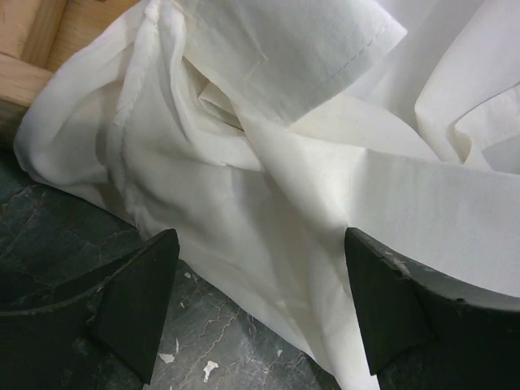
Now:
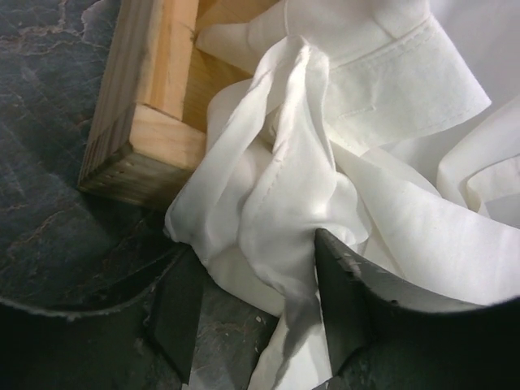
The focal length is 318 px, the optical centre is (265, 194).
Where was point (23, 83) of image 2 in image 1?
out of view
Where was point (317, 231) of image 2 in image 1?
moved
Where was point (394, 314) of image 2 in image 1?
on the gripper
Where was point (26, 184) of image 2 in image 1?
out of view
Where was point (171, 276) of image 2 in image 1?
on the gripper
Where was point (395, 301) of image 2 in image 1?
on the gripper
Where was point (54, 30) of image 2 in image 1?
out of view
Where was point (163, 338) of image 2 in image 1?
on the gripper
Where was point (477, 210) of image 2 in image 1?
[462, 156]
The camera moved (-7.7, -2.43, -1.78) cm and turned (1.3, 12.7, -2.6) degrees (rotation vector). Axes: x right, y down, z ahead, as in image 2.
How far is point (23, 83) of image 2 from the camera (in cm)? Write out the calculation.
Same point in image 1: out of view, so can't triangulate
Depth by eye ≈ 12.0 cm
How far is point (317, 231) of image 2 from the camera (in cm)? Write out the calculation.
Same point in image 1: it moved, so can't triangulate
Depth by eye ≈ 13.1 cm
